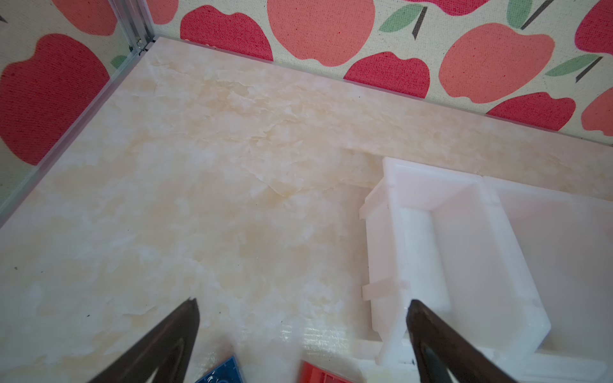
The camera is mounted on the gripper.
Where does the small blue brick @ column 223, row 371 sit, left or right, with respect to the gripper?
Left
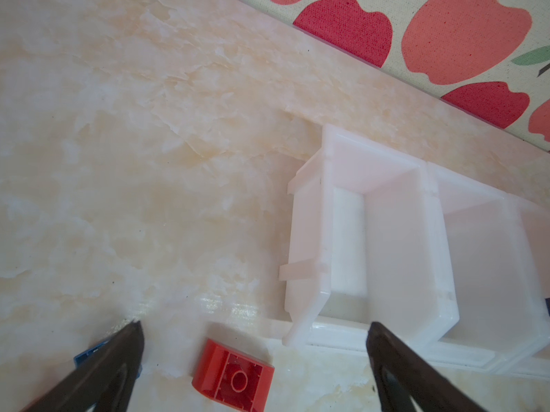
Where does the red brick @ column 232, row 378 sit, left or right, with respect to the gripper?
Left
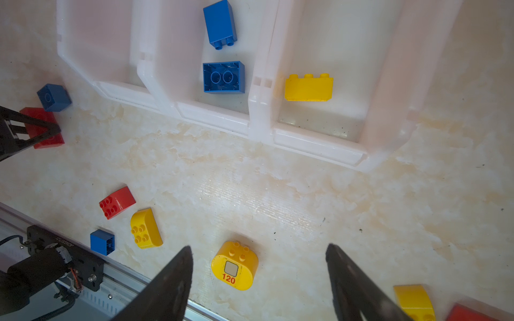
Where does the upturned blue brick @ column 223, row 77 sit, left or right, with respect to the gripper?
Left
